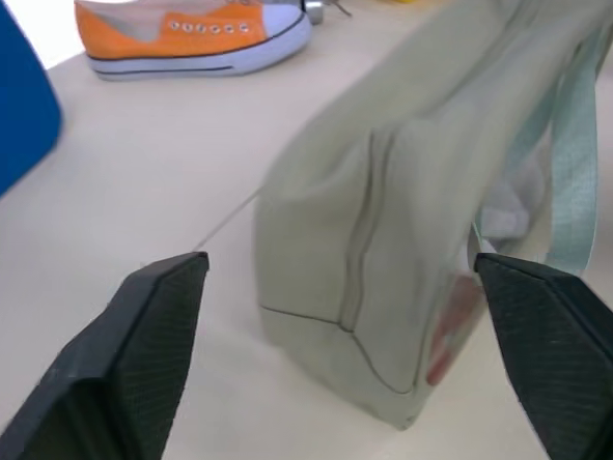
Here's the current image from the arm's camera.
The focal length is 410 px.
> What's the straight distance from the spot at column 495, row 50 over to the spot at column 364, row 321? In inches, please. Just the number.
4.9
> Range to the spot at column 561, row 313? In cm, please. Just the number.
6.9
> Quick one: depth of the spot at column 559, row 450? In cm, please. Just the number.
7.0
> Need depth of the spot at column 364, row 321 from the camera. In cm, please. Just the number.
16.0
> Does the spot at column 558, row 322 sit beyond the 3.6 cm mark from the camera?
yes
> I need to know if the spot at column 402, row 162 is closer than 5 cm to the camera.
no
